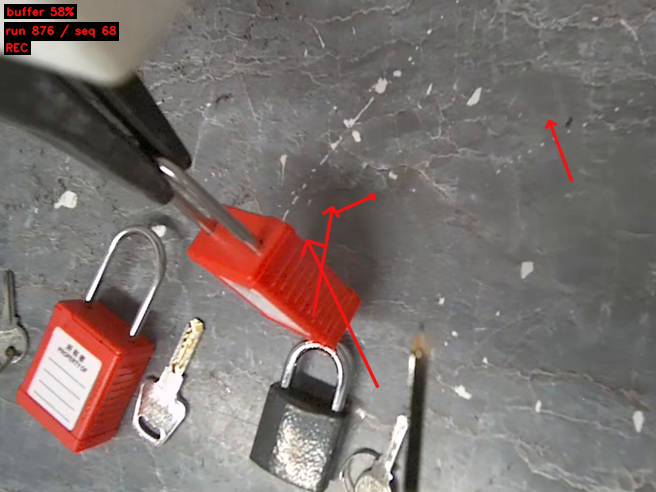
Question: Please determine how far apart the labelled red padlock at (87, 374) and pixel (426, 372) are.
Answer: 13.5cm

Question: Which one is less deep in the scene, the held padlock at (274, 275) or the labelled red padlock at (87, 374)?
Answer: The held padlock

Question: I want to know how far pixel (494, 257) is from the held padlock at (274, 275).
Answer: 7.9cm

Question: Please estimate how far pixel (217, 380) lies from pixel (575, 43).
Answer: 18.4cm

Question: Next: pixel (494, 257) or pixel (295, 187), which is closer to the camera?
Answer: Pixel (494, 257)

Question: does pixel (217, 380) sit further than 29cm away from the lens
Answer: Nope

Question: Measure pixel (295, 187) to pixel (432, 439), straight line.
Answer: 10.5cm

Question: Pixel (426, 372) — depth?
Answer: 19.4cm

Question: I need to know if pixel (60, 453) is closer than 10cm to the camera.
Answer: Nope

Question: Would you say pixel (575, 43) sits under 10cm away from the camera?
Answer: Nope

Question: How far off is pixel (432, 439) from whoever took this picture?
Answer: 19.2cm

